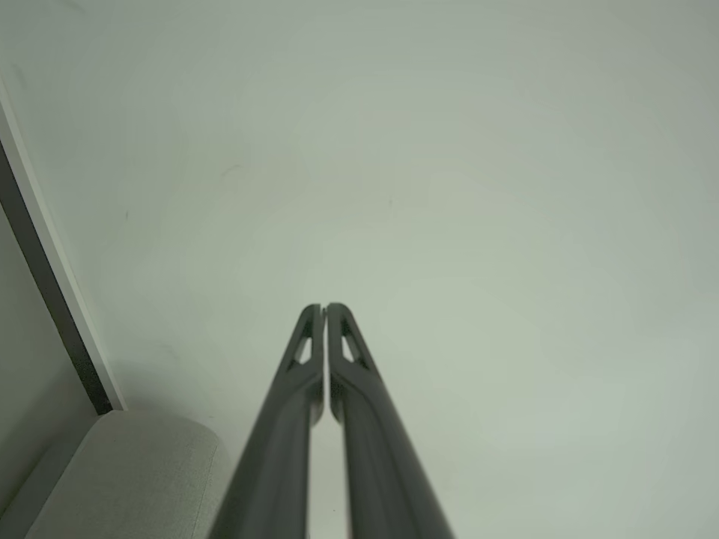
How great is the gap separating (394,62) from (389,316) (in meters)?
0.407

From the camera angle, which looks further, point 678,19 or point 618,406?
point 618,406

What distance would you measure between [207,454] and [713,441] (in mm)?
1178

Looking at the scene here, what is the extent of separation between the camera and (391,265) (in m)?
0.635

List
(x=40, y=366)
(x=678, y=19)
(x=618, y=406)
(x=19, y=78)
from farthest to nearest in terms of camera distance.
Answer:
(x=618, y=406) > (x=40, y=366) > (x=678, y=19) > (x=19, y=78)

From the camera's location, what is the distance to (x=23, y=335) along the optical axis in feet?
1.793

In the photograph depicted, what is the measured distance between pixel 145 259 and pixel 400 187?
0.436m

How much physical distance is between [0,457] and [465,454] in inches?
36.95

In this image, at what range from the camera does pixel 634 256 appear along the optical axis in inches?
26.19

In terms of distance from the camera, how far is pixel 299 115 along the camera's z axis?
50.5 cm

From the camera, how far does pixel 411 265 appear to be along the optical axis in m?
0.639

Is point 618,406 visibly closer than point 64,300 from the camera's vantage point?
No

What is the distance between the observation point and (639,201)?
617mm

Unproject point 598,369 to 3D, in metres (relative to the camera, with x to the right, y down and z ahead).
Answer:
(0.486, 0.205, 0.789)

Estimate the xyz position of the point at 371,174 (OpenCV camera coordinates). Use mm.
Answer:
(15, -142, 556)

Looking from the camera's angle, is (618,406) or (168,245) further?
(618,406)

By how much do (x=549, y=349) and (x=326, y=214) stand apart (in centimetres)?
51.8

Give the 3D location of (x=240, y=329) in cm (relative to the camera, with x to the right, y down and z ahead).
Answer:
(-22.7, 11.3, 67.1)

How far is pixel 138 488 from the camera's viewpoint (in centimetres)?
49.1

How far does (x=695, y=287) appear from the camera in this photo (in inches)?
27.63

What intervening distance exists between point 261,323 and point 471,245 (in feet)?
1.295

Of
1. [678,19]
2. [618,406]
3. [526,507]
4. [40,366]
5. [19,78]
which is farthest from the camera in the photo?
[526,507]

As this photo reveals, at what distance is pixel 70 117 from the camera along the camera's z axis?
0.469 metres
